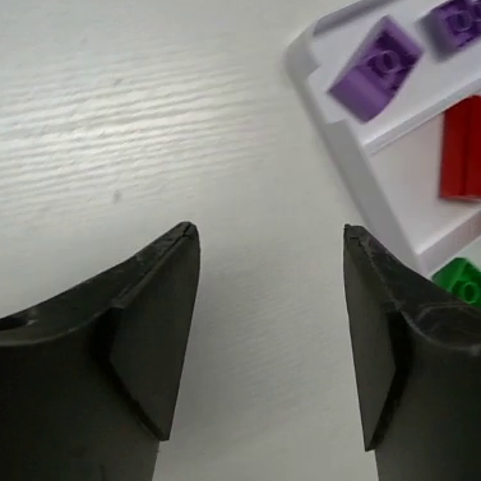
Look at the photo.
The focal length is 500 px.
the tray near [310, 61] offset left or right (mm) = right 17
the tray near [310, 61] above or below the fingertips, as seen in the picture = above
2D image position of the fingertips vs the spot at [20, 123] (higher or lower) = lower
